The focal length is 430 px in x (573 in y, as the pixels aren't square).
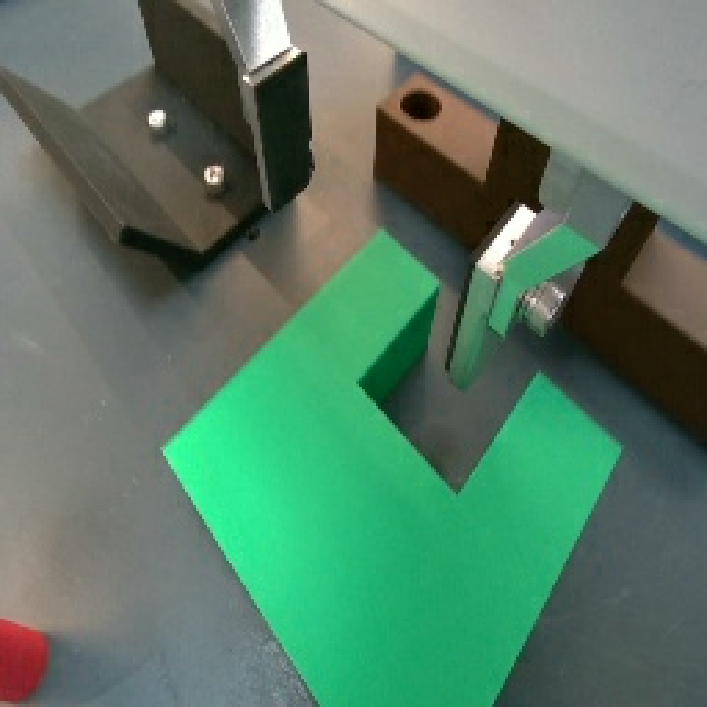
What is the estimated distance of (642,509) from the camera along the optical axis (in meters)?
0.153

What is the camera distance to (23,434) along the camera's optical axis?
164 mm

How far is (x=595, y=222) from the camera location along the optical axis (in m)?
0.087

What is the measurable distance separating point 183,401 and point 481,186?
140 mm

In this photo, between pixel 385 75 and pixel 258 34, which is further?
pixel 385 75

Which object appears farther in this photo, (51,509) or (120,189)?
(120,189)

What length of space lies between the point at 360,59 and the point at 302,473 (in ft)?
0.741

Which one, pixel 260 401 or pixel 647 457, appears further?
pixel 647 457

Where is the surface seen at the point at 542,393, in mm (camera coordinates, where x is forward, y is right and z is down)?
(138, 63, 10)

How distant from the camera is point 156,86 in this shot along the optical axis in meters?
0.250

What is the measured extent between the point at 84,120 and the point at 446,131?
195 millimetres

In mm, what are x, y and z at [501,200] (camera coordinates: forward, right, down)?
(178, 65, -48)

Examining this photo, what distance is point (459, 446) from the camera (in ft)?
0.535

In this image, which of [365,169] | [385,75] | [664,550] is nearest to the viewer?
[664,550]

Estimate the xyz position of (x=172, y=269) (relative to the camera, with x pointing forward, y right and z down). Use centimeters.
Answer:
(20.0, -8.0, -2.9)

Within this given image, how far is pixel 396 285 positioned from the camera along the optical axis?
157mm

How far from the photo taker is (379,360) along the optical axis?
0.481 ft

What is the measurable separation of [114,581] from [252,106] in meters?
0.128

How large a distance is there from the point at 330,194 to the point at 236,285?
62 millimetres

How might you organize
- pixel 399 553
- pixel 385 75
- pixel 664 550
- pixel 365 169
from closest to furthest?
pixel 399 553 → pixel 664 550 → pixel 365 169 → pixel 385 75

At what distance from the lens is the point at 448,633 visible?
0.109m

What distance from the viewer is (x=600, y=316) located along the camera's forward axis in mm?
171

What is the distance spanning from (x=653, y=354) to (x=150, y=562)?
0.191 meters
